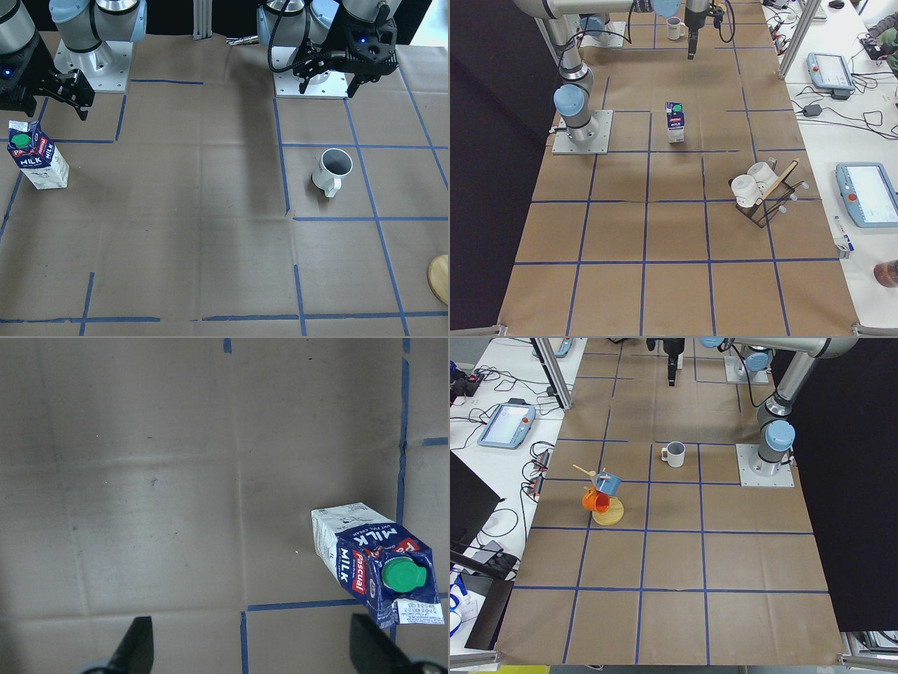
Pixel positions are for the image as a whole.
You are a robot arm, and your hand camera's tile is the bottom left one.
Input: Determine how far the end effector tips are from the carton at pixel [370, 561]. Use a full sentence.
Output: The distance separating the carton at pixel [370, 561] from the fingertips is 190 millimeters.
